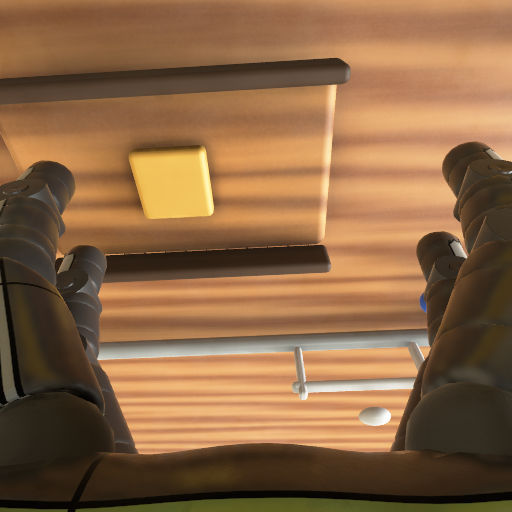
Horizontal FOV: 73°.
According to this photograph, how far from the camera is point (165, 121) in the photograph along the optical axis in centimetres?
21.7

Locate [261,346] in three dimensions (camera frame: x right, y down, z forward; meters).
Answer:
(0.006, 0.096, 0.362)

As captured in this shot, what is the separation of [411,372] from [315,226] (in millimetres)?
304

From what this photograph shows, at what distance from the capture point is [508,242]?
0.07 m

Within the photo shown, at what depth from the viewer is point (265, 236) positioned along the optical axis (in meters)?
0.27

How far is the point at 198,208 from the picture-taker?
24.1 cm

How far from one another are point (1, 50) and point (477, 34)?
0.32 m

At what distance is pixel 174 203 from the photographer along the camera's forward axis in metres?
0.24

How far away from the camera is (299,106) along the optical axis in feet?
0.70

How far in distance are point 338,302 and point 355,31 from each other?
0.25m

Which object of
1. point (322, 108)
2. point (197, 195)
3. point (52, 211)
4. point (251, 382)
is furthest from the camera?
point (251, 382)

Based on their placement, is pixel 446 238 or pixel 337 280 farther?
pixel 337 280

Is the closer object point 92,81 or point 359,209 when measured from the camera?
point 92,81

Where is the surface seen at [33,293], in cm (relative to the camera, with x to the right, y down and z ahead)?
(-4.2, 0.7, 6.4)

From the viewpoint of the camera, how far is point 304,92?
20.8 cm

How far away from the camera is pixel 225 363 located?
438 mm

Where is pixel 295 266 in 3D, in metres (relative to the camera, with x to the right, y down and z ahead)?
(0.029, 0.008, 0.254)

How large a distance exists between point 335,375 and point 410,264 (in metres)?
0.19

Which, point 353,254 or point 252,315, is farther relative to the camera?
point 252,315

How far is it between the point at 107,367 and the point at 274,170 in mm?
353

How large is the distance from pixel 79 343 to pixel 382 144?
26.8 centimetres

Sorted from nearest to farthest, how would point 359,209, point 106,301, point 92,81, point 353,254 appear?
point 92,81 < point 359,209 < point 353,254 < point 106,301

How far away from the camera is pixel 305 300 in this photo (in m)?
0.37
